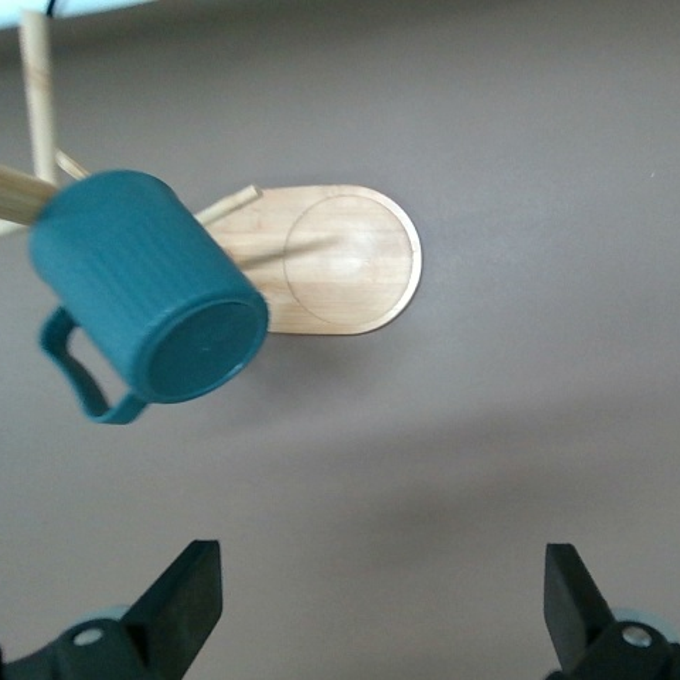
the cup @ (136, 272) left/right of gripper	Left
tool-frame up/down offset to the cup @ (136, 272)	Up 88 millimeters
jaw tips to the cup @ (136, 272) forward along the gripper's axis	89 millimeters
